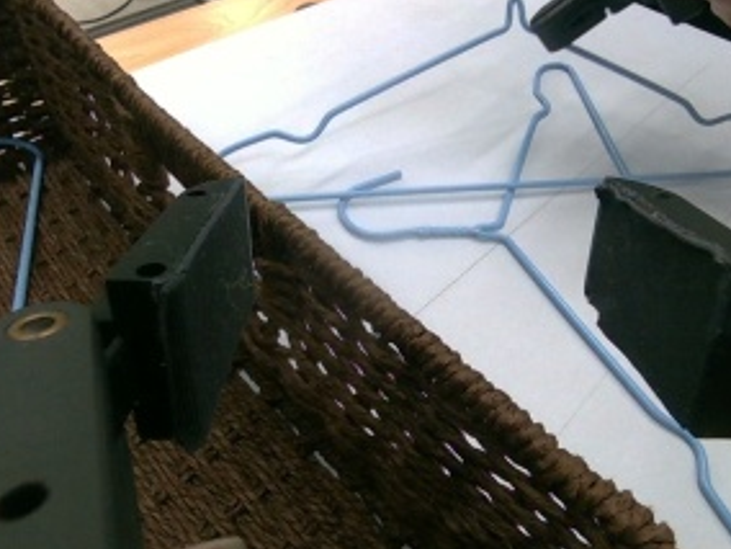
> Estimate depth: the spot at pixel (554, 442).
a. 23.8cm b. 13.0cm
b
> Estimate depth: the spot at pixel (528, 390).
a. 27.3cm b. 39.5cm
a
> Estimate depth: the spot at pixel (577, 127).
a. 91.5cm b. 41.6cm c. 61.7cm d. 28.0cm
b
